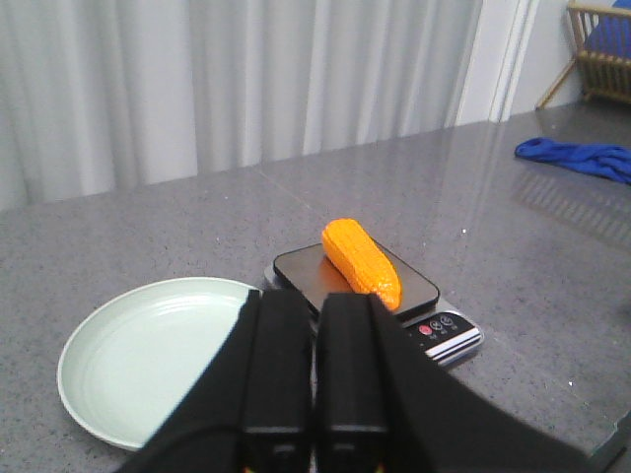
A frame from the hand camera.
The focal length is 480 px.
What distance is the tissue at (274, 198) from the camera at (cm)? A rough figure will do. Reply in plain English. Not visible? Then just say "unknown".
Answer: unknown
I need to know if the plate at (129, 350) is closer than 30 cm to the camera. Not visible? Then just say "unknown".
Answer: No.
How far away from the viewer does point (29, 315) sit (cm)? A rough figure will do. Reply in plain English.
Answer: Depth: 48 cm.
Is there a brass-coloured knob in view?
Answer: No.
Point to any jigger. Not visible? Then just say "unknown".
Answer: unknown
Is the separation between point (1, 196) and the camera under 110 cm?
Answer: Yes.
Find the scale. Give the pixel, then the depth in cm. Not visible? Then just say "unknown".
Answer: (441, 333), 46 cm
